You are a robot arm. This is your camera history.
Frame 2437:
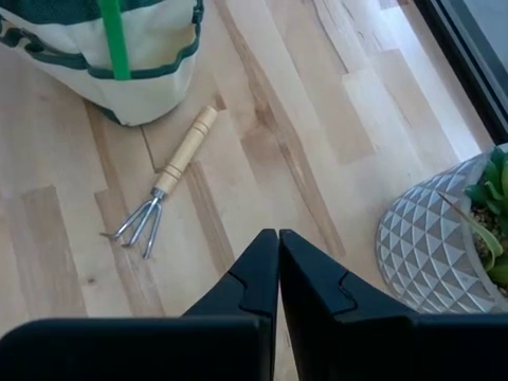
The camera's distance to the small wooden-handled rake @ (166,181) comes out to 0.311 m.
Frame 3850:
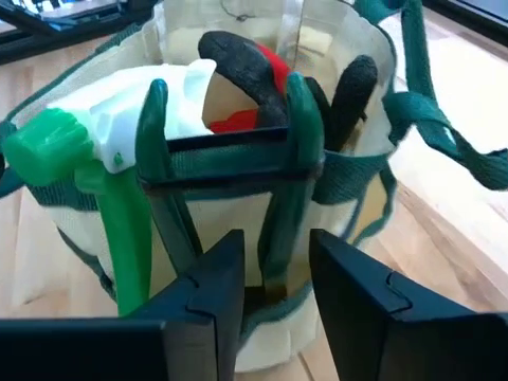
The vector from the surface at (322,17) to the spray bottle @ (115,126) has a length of 0.159 m.
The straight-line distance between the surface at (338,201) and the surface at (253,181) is 0.036 m.
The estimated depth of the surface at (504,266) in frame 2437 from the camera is 0.205 m.
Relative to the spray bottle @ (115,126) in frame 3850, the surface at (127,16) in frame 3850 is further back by 0.429 m.
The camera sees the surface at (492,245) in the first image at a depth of 0.198 m.
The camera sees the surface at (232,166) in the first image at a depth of 0.335 m.
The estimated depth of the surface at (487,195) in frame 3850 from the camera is 0.261 m.
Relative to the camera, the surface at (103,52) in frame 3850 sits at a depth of 0.168 m.
